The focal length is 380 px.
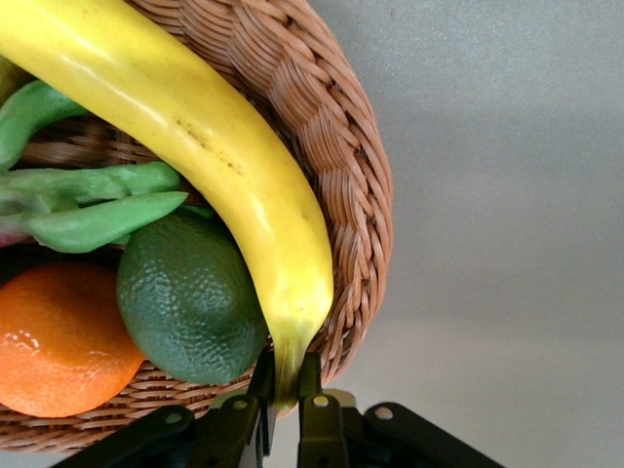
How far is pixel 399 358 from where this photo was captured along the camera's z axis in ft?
0.859

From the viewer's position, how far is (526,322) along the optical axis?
25.5 cm

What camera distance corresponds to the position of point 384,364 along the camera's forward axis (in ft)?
0.864

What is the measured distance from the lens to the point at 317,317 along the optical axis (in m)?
0.151

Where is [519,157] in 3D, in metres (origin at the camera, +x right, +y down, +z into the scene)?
(0.114, -0.043, 0.208)

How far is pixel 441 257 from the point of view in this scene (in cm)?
23.1

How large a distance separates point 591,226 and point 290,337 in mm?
201

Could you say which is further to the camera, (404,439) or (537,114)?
(537,114)

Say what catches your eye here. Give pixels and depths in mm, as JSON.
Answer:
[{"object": "banana", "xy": [215, 166], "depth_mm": 137}]

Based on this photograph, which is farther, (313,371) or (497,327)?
(497,327)

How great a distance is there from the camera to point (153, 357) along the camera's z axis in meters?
0.158

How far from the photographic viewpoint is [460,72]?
18.9 centimetres

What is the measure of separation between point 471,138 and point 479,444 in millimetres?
248

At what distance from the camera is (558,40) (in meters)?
0.185

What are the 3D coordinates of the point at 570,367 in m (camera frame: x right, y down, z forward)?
(0.188, 0.096, 0.273)

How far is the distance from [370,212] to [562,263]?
0.168m

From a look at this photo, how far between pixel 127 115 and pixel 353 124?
0.258ft

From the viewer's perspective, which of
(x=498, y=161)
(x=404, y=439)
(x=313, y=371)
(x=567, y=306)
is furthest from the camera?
(x=567, y=306)
